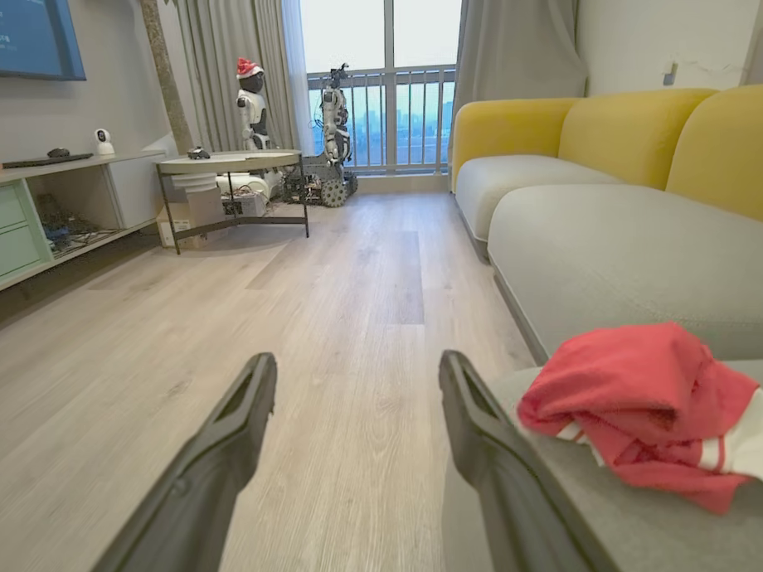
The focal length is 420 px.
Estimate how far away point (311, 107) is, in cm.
358.0
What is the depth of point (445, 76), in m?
3.468
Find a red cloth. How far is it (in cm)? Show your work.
Pixel: (633, 380)
Edge pixels: (615, 473), (693, 335)
Apparent size = √((693 - 615)² + (473 - 335)²) = 159 px
Real size ≈ 12.1 cm
Depth = focal length × real size / apparent size = 420 × 12.1 / 159 = 32.0 cm
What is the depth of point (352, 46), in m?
3.507
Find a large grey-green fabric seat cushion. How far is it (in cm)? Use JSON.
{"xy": [614, 254], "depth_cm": 80.4}
